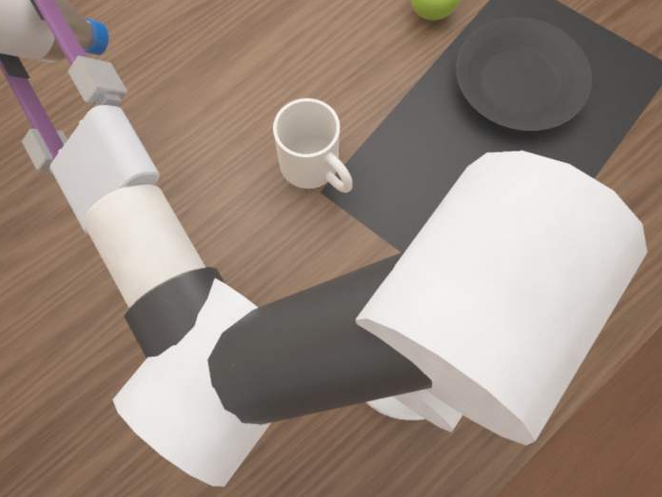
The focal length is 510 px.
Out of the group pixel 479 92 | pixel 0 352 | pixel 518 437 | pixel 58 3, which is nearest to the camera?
pixel 518 437

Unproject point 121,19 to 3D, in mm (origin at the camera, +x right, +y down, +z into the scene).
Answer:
(-274, -299, 665)

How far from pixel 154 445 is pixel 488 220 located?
0.230 meters

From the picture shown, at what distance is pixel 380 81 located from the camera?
638 millimetres

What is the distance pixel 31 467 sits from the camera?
497 mm

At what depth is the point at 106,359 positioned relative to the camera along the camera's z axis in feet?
1.739

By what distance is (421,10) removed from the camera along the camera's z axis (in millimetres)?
639

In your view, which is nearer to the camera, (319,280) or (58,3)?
(58,3)

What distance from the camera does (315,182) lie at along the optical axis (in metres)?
0.578

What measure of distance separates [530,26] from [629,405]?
91.0 cm

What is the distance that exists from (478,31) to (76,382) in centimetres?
60.8

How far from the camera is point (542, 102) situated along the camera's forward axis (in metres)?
0.625

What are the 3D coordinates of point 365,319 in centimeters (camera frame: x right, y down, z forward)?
(1.6, 3.3, 23.9)

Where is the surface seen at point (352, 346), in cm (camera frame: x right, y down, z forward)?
(1.1, 5.0, 26.2)

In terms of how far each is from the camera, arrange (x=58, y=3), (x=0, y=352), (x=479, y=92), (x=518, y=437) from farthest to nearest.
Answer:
(x=479, y=92)
(x=0, y=352)
(x=58, y=3)
(x=518, y=437)

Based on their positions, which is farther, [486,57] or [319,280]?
[486,57]

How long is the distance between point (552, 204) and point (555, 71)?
48.9 centimetres

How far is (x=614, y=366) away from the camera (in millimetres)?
534

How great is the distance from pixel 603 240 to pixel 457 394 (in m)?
0.094

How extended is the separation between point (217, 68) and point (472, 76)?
313 millimetres

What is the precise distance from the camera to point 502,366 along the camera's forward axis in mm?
204

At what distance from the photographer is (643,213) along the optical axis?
58.7 cm
